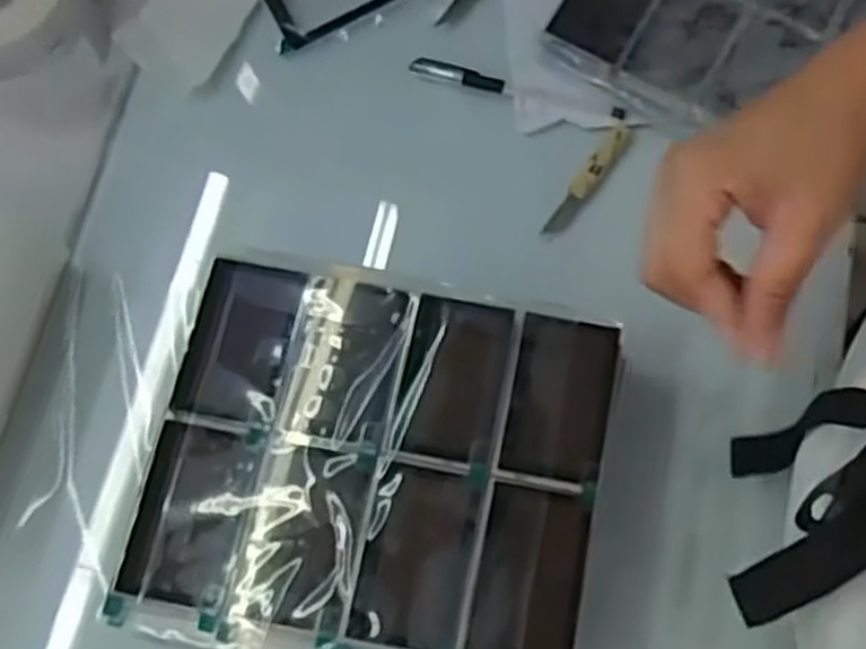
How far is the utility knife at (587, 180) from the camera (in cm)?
58.5
